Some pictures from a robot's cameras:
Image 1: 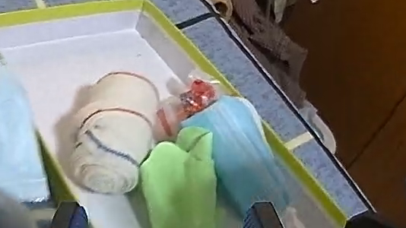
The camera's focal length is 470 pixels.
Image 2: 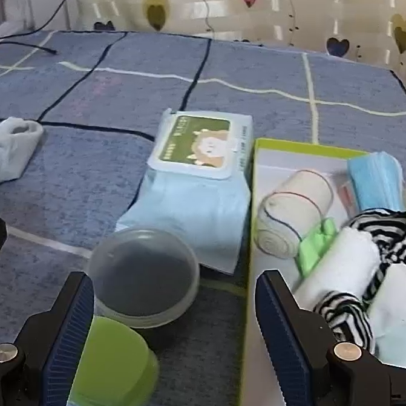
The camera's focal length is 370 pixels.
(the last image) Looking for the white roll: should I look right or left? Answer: right
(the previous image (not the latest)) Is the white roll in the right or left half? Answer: left
